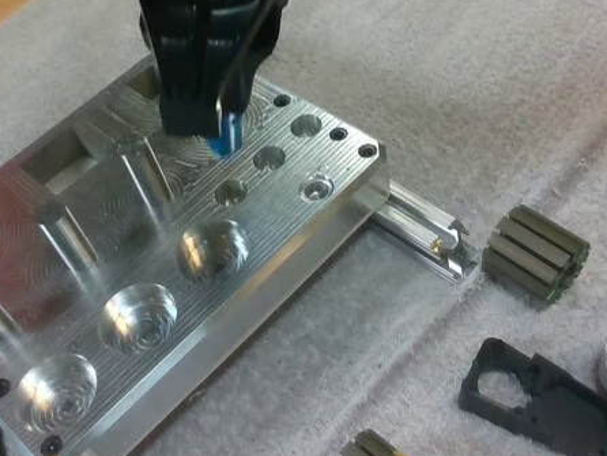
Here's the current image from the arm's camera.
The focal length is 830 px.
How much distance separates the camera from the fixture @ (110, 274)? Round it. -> I'd estimate 42 centimeters.
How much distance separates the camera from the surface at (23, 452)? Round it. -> I'd estimate 38 centimeters.
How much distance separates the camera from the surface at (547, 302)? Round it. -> I'd estimate 43 centimeters.
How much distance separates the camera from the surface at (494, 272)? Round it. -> I'd estimate 44 centimeters.
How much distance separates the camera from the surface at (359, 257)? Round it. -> I'd estimate 47 centimeters.
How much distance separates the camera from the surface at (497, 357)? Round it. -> I'd estimate 41 centimeters.
